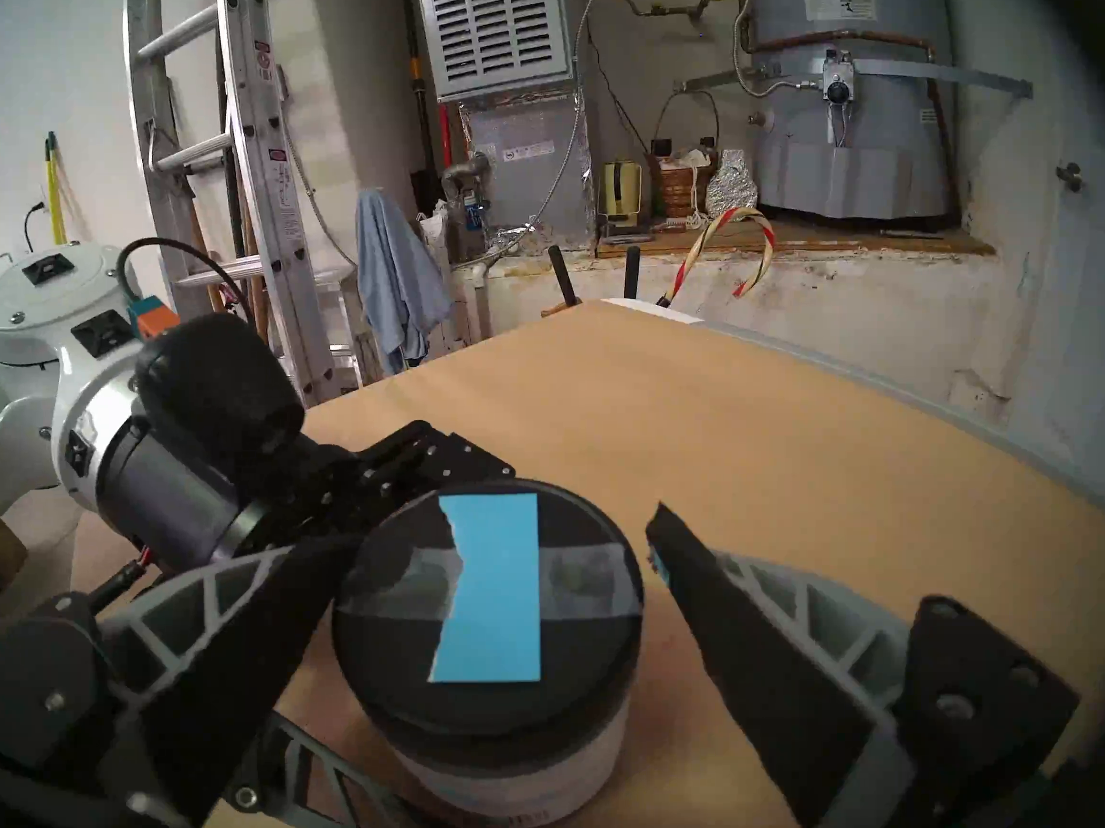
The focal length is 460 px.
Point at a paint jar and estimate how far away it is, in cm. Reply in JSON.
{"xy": [519, 754], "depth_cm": 8.4}
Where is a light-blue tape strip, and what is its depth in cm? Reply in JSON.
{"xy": [489, 629], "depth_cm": 9.1}
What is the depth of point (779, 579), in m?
0.078
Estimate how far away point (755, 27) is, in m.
1.099
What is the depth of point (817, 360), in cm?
29.4
